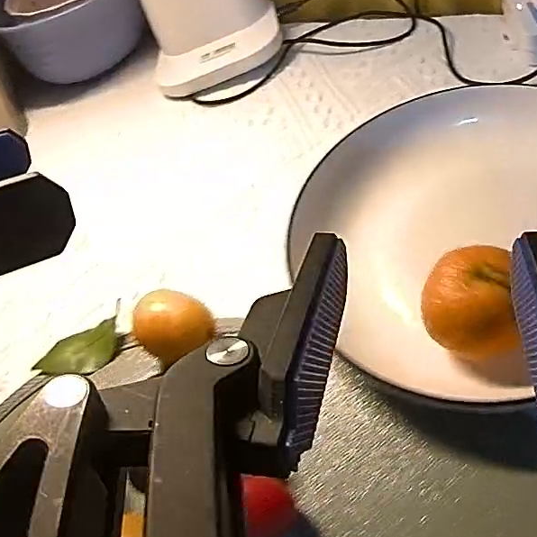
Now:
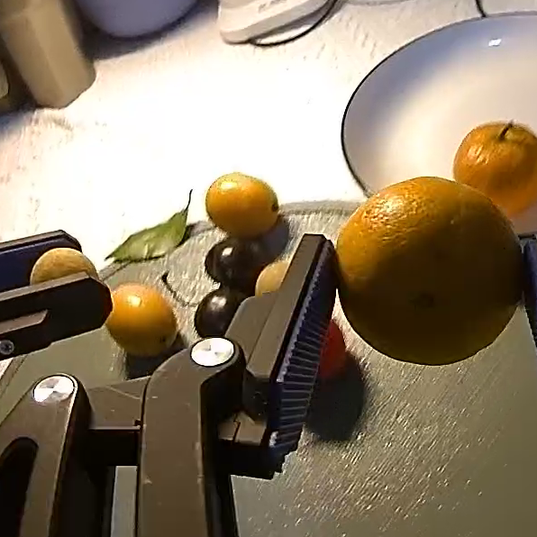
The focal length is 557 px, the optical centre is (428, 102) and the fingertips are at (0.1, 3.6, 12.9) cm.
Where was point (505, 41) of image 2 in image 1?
[484, 120]
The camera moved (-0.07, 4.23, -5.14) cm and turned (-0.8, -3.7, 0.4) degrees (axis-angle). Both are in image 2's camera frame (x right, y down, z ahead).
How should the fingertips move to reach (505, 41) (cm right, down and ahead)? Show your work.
In image 1: (484, 120)
Lens distortion: small
With the camera's turn undone = (484, 120) rotated by (0.8, 3.7, -0.4) degrees = (521, 112)
Disparity in y = 112 - 41 = 71 px
Pixels from centre = 112 - 102 = 10 px
Depth = (focal length · move down - pixels from centre · move ahead) / disparity = (557 · 4.23 - 10 · (-5.14)) / 71 = (2356.11 - (-51.4)) / 71 = 2407.51 / 71 = 33.9 cm
Right of the camera = (x - centre x) · depth / focal length = (505 - 428) · 33.9 / 557 = 4.7 cm
Down from the camera = (y - centre y) · depth / focal length = (41 - 102) · 33.9 / 557 = -3.7 cm
From the fingertips = (right, down, depth) - fingertips = (4.7, -3.7, 33.9) - (0.1, 3.6, 12.9) = (4.6, -7.3, 21.0) cm
Between the fingers? no
